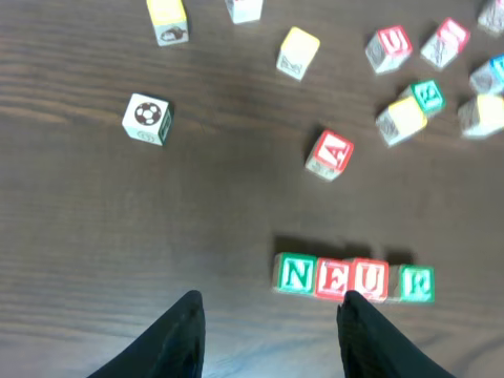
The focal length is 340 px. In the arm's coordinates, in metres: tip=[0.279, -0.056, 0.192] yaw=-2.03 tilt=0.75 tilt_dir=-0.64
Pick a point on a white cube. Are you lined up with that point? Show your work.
White cube: at (445, 45)
Going straight down, the gripper lands at: (227, 293)
Gap right in the image: about 0.209 m
Gap up in the image: about 0.244 m
Image right, in the arm's axes = (cos(yaw), sin(yaw)) = (cos(-2.03), sin(-2.03)) = (-0.443, -0.896)
Image up, in the arm's axes = (-sin(yaw), cos(yaw)) = (0.896, -0.443)
Move = gap right * image right + gap up * image up = 0.209 * (-0.443, -0.896) + 0.244 * (0.896, -0.443) = (0.126, -0.295) m
New position = tip + move = (0.279, -0.056) + (0.126, -0.295) = (0.405, -0.351) m
Distance to move = sqrt(0.126^2 + (-0.295)^2) = 0.321 m
Lined up (within 0.02 m)? 0.321 >= 0.02, so no
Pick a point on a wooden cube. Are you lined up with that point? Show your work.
Wooden cube: at (389, 46)
Going straight down, the gripper lands at: (227, 293)
Gap right in the image: about 0.145 m
Gap up in the image: about 0.233 m
Image right, in the arm's axes = (cos(yaw), sin(yaw)) = (cos(-2.03), sin(-2.03)) = (-0.443, -0.896)
Image up, in the arm's axes = (-sin(yaw), cos(yaw)) = (0.896, -0.443)
Move = gap right * image right + gap up * image up = 0.145 * (-0.443, -0.896) + 0.233 * (0.896, -0.443) = (0.145, -0.233) m
New position = tip + move = (0.279, -0.056) + (0.145, -0.233) = (0.424, -0.289) m
Distance to move = sqrt(0.145^2 + (-0.233)^2) = 0.274 m
Lined up (within 0.02 m)? 0.274 >= 0.02, so no
